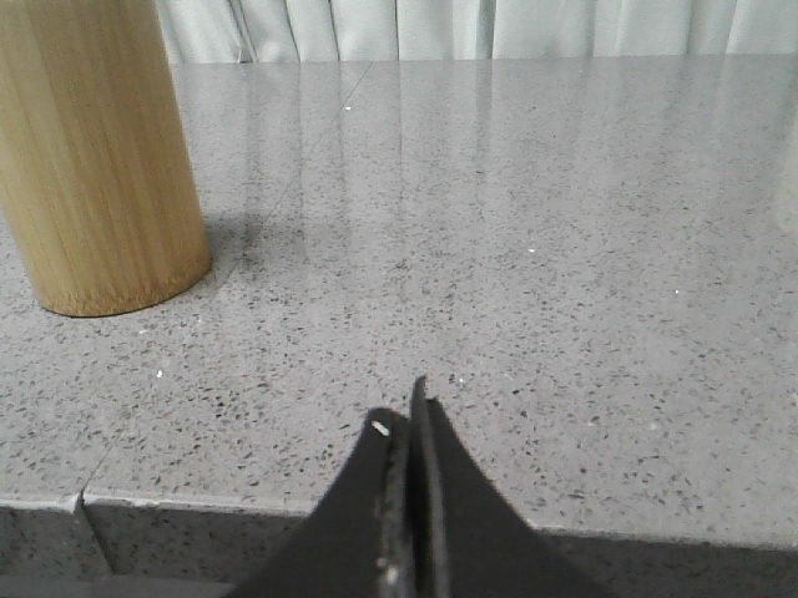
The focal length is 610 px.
Question: Sideways distance, fingertips to the bamboo cylinder at (94, 156)? [inches]
Answer: Looks like 4.7 in left.

Question: In the wrist cam view, is the bamboo cylinder at (94, 156) up or down from where the gripper points, and by how much? [inches]
Answer: You need 1.3 in up.

Question: Estimate the distance from the camera to the bamboo cylinder at (94, 156). [inches]
Answer: The depth is 9.4 in.

